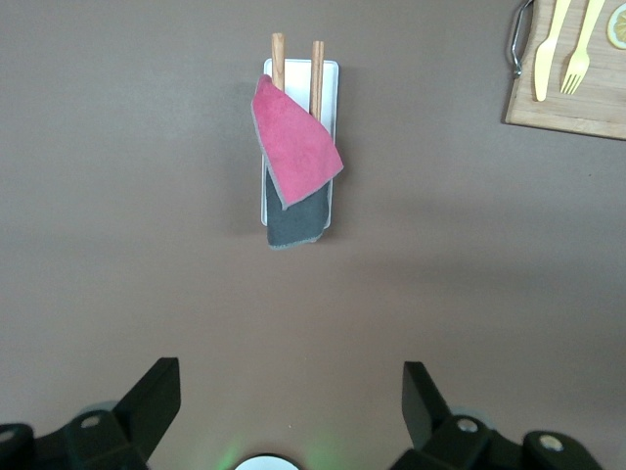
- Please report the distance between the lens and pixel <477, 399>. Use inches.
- 25.7 inches.
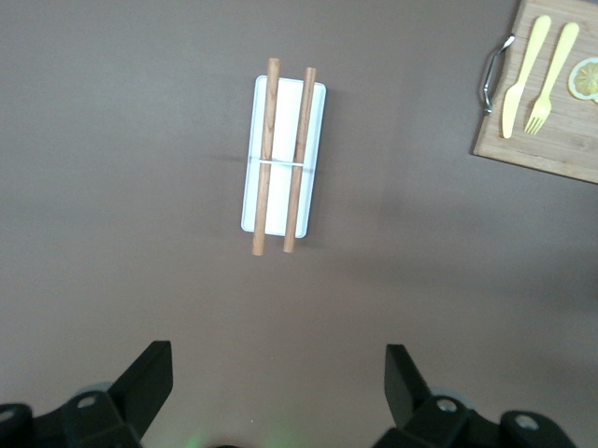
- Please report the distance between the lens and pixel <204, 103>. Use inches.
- 21.8 inches.
